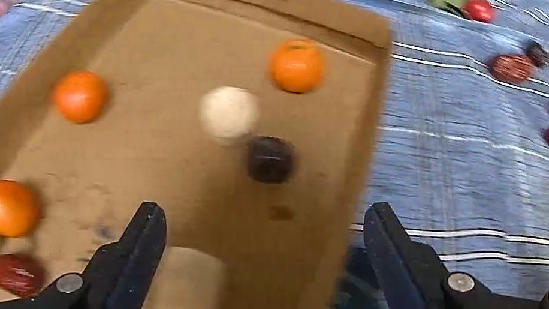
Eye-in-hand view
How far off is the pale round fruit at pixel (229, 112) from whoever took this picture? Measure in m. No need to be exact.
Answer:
The camera is 0.20 m from the pale round fruit at pixel (229, 112).
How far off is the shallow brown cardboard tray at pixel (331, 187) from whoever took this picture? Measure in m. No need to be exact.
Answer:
The camera is 0.20 m from the shallow brown cardboard tray at pixel (331, 187).
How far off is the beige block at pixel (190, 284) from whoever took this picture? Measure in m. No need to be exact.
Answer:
The camera is 0.15 m from the beige block at pixel (190, 284).
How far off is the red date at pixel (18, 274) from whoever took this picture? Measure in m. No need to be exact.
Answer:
The camera is 0.14 m from the red date at pixel (18, 274).
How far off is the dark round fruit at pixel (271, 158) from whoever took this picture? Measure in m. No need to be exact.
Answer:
The camera is 0.19 m from the dark round fruit at pixel (271, 158).
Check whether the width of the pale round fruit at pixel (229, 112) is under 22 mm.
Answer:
no
